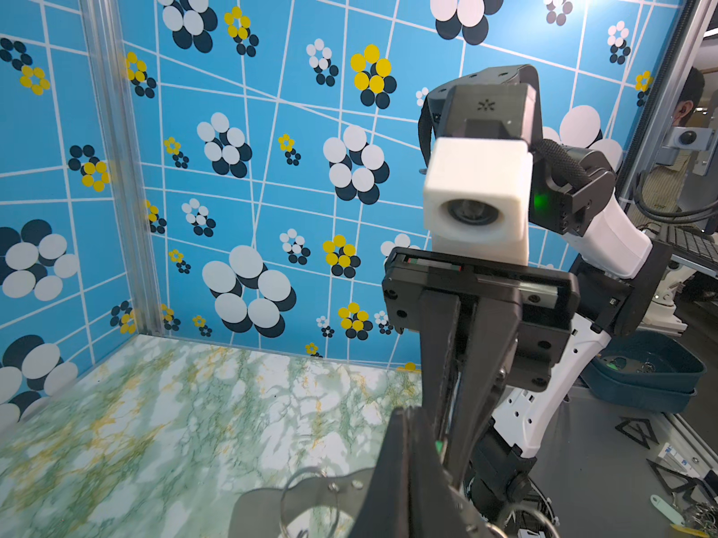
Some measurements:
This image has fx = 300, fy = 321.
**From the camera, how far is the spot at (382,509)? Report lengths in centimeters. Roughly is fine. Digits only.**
6

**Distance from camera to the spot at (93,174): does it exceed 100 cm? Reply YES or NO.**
NO

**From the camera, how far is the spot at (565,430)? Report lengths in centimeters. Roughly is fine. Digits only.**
60

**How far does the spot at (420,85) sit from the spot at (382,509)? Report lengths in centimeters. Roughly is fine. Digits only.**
61

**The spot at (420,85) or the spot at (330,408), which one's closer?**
spot at (420,85)

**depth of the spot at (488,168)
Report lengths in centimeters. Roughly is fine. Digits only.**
9

